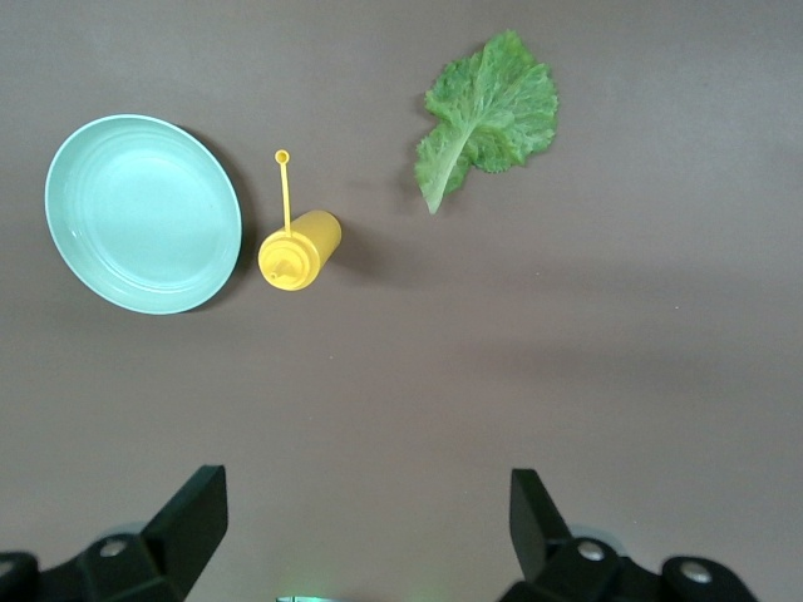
Question: Please work out how wide the mint-green plate located at (143, 210) is. (in inches)
Answer: about 7.9 inches

Question: Do you think the green lettuce leaf located at (492, 99) or the yellow squeeze bottle located at (294, 253) is closer to the camera?
Answer: the yellow squeeze bottle

